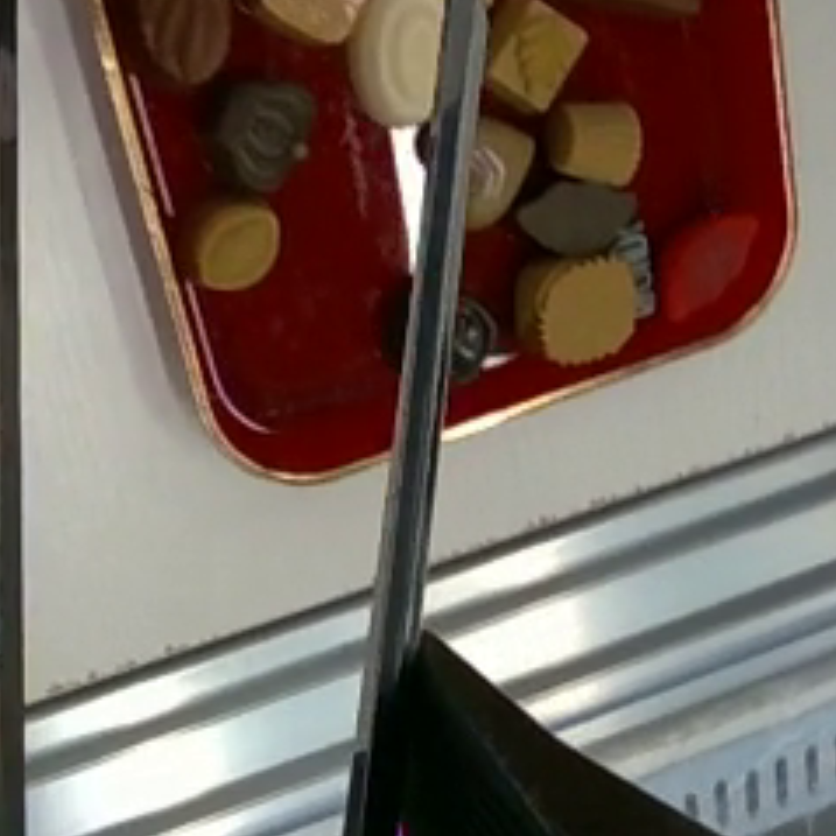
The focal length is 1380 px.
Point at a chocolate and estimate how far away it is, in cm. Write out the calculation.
Location: (264, 120)
Opposite edges: (239, 188), (282, 81)
Size in the image = √((282 - 239)² + (188 - 81)²) = 115 px
Actual size ≈ 2.6 cm
Depth = focal length · actual size / size in the image = 1380 · 2.6 / 115 = 31.2 cm
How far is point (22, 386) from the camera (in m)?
0.338
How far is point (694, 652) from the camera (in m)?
0.420
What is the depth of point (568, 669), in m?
0.409
